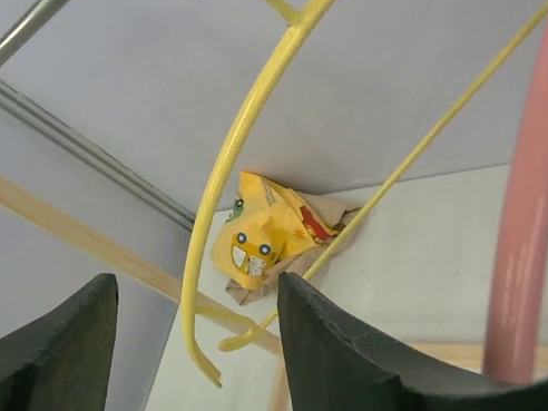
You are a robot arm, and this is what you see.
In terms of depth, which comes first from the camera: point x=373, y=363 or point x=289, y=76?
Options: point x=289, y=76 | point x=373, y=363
point x=373, y=363

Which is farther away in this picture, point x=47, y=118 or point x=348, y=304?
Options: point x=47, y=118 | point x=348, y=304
point x=47, y=118

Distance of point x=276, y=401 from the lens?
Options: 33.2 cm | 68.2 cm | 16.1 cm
68.2 cm

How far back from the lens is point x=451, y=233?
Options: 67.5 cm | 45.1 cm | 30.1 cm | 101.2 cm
67.5 cm

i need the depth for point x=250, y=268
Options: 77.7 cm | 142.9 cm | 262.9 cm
77.7 cm

